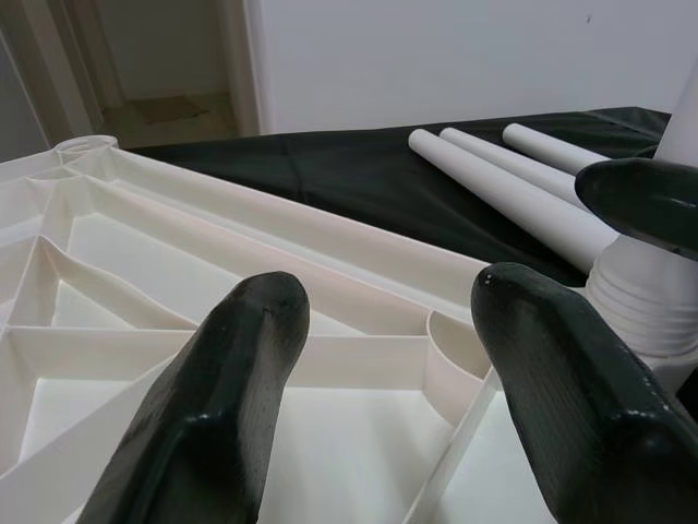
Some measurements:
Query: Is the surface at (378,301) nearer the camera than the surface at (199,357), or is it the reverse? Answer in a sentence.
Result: It's the surface at (199,357).
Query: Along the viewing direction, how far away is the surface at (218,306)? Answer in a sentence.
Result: The surface at (218,306) sits about 7.8 centimetres away.
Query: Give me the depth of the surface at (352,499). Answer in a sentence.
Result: It's roughly 13.5 centimetres from the lens.
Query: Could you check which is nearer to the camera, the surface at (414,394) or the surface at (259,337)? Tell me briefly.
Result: Should be the surface at (259,337).
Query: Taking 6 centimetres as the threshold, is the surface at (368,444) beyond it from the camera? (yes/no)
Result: yes
